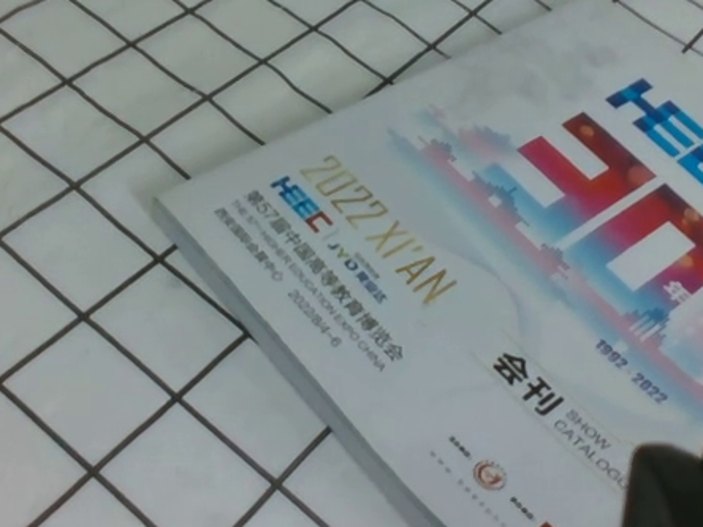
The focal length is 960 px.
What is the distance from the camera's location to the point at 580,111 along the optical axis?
46.7 cm

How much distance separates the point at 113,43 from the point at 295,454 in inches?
8.51

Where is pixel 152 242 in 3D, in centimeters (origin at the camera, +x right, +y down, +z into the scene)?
(-7.9, -0.8, 37.7)

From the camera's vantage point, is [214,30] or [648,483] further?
[214,30]

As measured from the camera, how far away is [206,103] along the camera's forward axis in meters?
0.431

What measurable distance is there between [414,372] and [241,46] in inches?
7.66

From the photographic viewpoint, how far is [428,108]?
444 millimetres

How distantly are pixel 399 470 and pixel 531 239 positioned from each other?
127mm

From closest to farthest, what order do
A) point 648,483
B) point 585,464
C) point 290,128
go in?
point 648,483 → point 585,464 → point 290,128

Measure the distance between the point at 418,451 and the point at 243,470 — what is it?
0.199 feet

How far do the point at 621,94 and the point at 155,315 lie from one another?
0.262 m

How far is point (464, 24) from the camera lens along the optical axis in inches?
20.11

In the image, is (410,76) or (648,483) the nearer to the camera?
(648,483)

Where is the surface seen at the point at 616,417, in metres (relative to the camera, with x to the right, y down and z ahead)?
(0.098, 0.057, 0.362)

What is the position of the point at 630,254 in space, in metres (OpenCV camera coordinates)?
(0.119, -0.004, 0.416)

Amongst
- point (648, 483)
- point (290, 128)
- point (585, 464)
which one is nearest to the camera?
point (648, 483)

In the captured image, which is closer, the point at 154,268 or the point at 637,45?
the point at 154,268

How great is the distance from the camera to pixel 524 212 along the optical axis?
41.5cm

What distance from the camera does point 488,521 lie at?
0.323 m

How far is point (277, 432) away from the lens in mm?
340

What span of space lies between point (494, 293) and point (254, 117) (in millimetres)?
136

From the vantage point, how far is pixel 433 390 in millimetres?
349

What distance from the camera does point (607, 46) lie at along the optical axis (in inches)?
19.91
